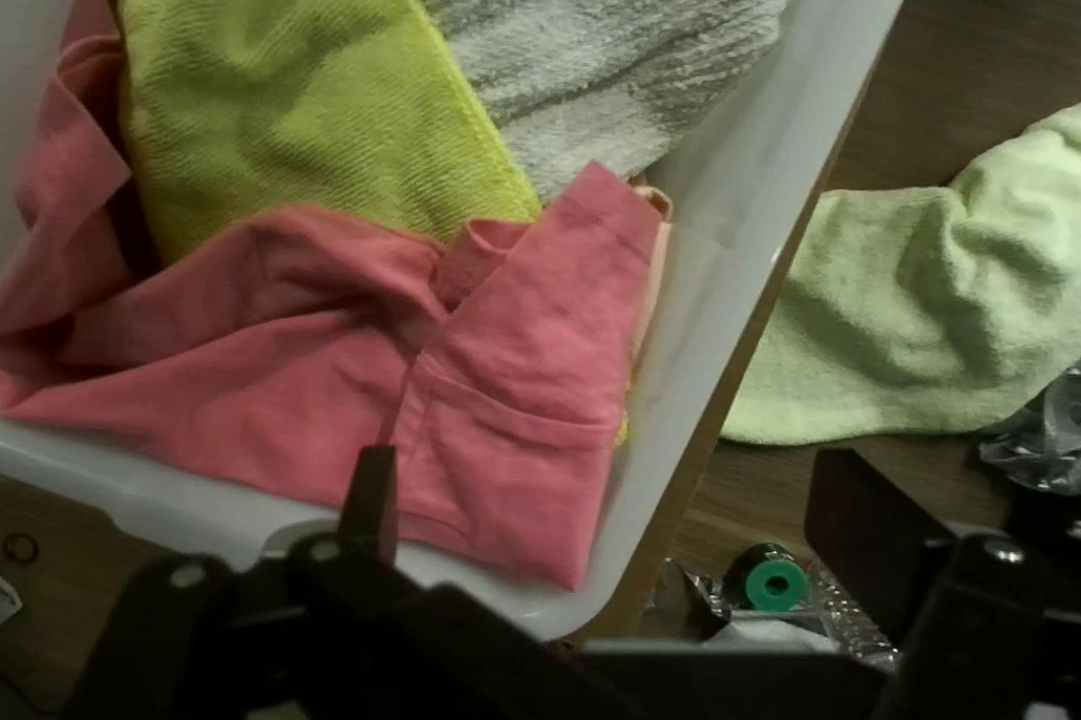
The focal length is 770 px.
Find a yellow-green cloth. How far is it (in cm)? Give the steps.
Pixel: (311, 123)
Edges: (122, 126), (475, 95)
Size in pixels = √((475 − 122)² + (126 − 95)²) = 354 px
True size ≈ 11.5 cm
Distance from the camera = focal length × true size / size in pixels = 770 × 11.5 / 354 = 25.0 cm
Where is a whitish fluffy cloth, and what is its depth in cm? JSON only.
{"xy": [626, 69], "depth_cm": 25.4}
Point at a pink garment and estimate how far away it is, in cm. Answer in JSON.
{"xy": [279, 395], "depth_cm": 27.1}
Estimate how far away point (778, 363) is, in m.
0.59
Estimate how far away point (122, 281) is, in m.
0.28
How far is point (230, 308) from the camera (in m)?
0.27
